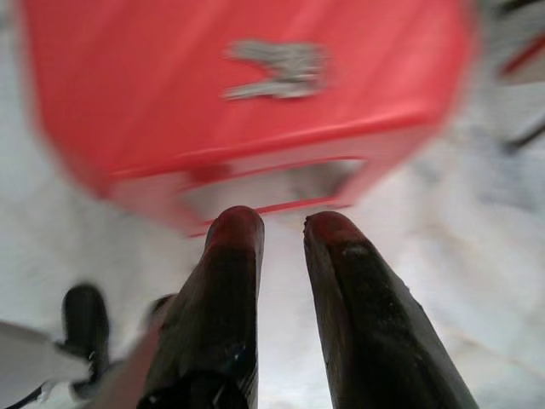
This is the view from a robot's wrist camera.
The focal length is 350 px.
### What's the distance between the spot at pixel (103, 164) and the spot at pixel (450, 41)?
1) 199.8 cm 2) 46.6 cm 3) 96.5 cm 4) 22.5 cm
4)

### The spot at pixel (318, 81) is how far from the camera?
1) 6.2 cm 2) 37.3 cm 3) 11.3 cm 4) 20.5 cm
4)

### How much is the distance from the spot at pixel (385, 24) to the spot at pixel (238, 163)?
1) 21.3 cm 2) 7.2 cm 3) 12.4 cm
3)

